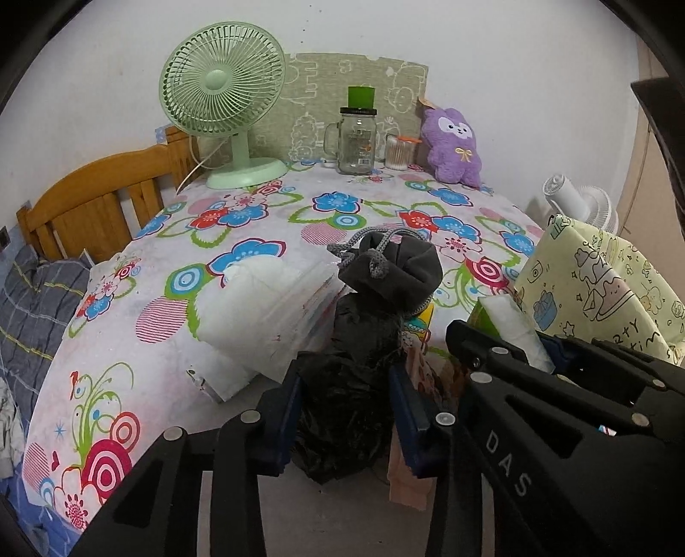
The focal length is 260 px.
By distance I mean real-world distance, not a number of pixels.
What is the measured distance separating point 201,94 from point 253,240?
27.6cm

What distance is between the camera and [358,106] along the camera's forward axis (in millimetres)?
406

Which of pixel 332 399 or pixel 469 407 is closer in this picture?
pixel 469 407

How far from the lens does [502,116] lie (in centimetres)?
51.3

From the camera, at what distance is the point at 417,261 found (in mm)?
135

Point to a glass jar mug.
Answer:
[355,141]

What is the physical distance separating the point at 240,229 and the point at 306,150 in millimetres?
384

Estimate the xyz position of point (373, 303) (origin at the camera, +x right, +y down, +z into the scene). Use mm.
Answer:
(16, 2, 148)

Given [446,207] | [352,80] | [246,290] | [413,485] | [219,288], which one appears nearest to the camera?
[413,485]

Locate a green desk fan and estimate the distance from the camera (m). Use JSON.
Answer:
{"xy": [223, 102], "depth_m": 0.296}

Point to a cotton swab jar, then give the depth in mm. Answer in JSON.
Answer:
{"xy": [401, 152], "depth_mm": 520}

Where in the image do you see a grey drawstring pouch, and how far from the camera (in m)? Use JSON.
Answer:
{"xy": [393, 265], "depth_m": 0.138}

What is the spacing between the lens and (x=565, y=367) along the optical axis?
0.085m

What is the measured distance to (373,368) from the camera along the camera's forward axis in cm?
11.6

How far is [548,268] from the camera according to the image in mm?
172

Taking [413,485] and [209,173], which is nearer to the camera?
[413,485]

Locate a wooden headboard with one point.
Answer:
(93,202)

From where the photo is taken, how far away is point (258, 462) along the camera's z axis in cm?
6.4

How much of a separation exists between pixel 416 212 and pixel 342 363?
31.7 centimetres

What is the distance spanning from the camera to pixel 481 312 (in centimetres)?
12.1

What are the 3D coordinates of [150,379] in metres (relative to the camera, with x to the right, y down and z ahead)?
(-0.145, 0.059, 0.151)

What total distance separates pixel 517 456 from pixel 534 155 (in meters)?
0.936

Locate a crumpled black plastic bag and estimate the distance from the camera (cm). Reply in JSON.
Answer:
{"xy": [351, 343], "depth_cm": 12.7}
